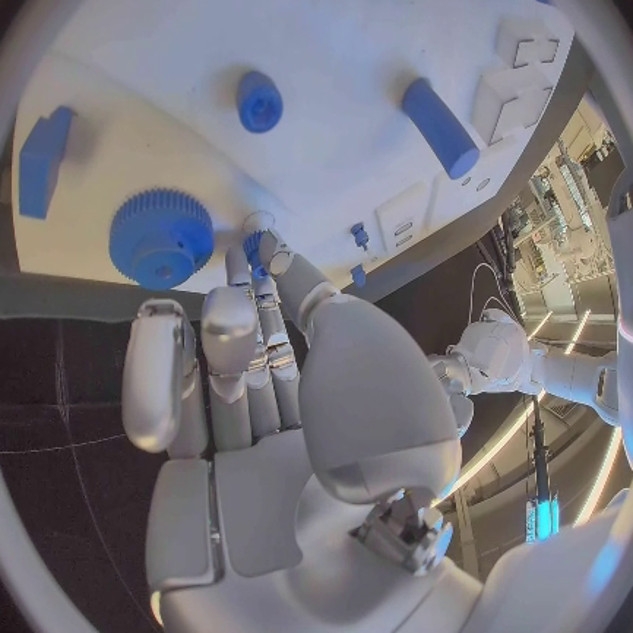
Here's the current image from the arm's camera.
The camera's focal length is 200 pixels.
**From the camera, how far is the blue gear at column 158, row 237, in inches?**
3.0 inches

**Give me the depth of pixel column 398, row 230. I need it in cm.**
21.1 centimetres

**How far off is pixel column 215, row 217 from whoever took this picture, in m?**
0.104 metres

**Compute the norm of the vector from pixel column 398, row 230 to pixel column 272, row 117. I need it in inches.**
7.9 inches

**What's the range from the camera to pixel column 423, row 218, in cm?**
21.0 centimetres

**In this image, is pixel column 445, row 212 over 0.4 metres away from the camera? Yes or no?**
no

